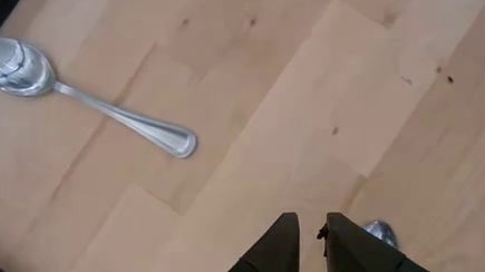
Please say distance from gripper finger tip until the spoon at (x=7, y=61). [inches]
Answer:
roughly 10.6 inches
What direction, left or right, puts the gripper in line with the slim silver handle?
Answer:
Going by the photo, left.
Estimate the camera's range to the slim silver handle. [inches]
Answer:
I'd say 10.5 inches.
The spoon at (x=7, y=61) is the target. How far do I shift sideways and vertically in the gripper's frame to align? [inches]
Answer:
Go 8.1 inches to the left and 1.6 inches up.
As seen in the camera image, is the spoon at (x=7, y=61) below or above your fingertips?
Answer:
The spoon at (x=7, y=61) appears above the fingertips in the camera image.
